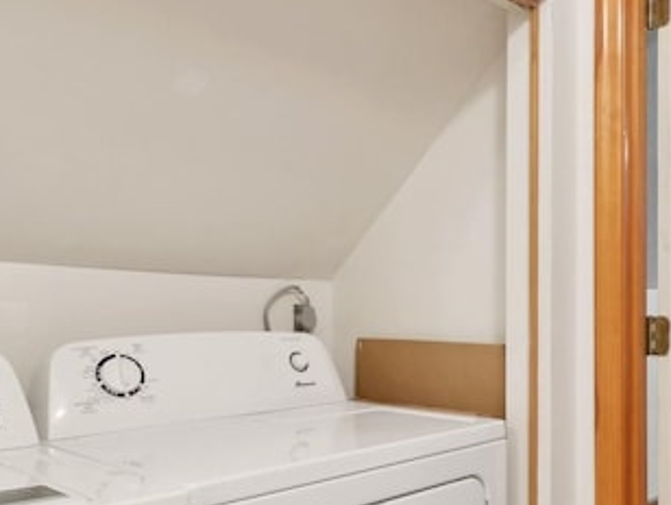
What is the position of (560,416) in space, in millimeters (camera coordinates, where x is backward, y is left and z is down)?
(-1411, -481, 350)

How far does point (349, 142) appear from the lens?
1.77 m

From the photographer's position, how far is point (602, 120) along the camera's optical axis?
145 cm

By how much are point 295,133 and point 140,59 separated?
1.29 feet

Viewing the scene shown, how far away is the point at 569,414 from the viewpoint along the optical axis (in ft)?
4.71

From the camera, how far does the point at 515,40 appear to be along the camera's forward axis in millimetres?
1518

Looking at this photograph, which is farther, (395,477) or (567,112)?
(567,112)

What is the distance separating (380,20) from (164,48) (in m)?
0.47

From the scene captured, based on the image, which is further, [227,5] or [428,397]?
[428,397]

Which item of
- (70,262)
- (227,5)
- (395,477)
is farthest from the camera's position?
(70,262)

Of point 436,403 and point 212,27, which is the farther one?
point 436,403

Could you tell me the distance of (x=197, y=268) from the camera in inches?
72.9

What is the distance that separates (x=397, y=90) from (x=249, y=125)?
365 millimetres

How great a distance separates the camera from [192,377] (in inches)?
59.3

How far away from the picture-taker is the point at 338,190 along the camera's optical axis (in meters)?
1.87

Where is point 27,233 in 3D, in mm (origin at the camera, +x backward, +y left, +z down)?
(-1564, 617, -31)

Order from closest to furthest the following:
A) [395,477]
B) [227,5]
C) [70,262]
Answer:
1. [395,477]
2. [227,5]
3. [70,262]

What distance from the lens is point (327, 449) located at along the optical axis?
113cm

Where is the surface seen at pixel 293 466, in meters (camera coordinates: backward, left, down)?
(-1.02, 0.06, 0.31)

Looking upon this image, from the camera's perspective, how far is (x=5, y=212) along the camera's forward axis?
151 cm

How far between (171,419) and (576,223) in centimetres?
94

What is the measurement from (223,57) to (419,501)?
0.94 metres

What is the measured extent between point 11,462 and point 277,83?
89 centimetres
